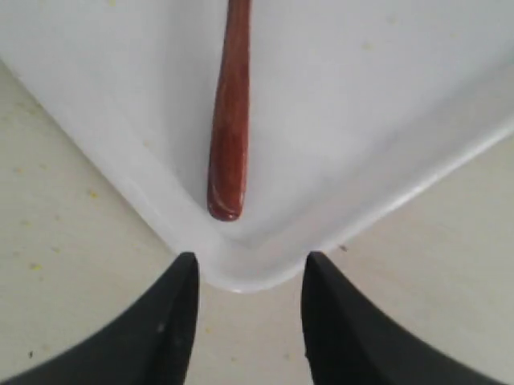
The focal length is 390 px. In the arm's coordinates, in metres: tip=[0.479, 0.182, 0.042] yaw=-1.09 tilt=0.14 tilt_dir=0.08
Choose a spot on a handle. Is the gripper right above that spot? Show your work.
Handle: pixel (229, 140)
Where the gripper would land: (246, 225)
Gap right in the picture ≈ -0.008 m
Gap up in the picture ≈ 0.037 m
Picture right, in the arm's axes = (cos(yaw), sin(yaw)) = (cos(-1.09), sin(-1.09)) = (0.462, -0.887)
Picture up, in the arm's axes = (-sin(yaw), cos(yaw)) = (0.887, 0.462)
Move = gap right * picture right + gap up * picture up = -0.008 * (0.462, -0.887) + 0.037 * (0.887, 0.462) = (0.029, 0.024) m
Goal = tip + move = (0.479, 0.182) + (0.029, 0.024) = (0.508, 0.206) m
Length of the move = sqrt(0.029^2 + 0.024^2) = 0.038 m
Lined up (within 0.02 m)? 0.038 >= 0.02, so no
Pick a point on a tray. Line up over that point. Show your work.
Tray: pixel (379, 95)
Where the gripper would land: (246, 225)
Gap right in the picture ≈ 0.051 m
Gap up in the picture ≈ 0.055 m
Picture right, in the arm's axes = (cos(yaw), sin(yaw)) = (cos(-1.09), sin(-1.09)) = (0.462, -0.887)
Picture up, in the arm's axes = (-sin(yaw), cos(yaw)) = (0.887, 0.462)
Move = gap right * picture right + gap up * picture up = 0.051 * (0.462, -0.887) + 0.055 * (0.887, 0.462) = (0.072, -0.020) m
Goal = tip + move = (0.479, 0.182) + (0.072, -0.020) = (0.551, 0.162) m
Length of the move = sqrt(0.072^2 + (-0.020)^2) = 0.075 m
Already lined up (within 0.02 m)? 0.075 >= 0.02, so no
